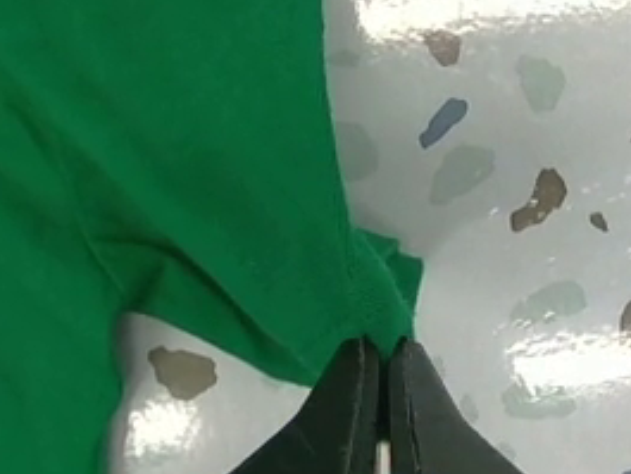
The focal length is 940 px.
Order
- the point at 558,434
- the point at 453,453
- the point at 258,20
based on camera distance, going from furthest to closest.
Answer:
the point at 558,434
the point at 258,20
the point at 453,453

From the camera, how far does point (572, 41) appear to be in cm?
24.4

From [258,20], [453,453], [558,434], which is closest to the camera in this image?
[453,453]

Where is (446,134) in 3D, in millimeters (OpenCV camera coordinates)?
(35, -27, 251)

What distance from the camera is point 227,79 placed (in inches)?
9.39

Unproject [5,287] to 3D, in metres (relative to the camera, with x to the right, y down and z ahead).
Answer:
(-0.084, 0.014, 0.264)

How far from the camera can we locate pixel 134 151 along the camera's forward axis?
0.246 m

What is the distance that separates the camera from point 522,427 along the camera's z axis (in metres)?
0.260

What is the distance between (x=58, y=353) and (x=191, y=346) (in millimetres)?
36

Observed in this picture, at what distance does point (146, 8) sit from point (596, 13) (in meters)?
0.117

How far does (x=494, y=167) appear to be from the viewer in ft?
0.822

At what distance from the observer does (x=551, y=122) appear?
0.812 ft

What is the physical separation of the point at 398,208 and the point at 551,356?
0.194 feet

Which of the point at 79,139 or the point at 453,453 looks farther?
the point at 79,139

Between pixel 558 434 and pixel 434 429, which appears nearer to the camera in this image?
pixel 434 429

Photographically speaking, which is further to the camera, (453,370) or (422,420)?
(453,370)

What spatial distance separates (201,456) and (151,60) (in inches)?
4.36

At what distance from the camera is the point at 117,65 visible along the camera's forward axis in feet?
0.801

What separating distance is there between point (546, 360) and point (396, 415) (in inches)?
6.17

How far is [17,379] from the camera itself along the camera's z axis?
0.268 m

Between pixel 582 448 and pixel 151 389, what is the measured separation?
123mm

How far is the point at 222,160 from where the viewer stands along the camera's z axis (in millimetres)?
241

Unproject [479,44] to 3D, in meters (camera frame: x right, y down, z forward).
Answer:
(0.044, -0.051, 0.247)
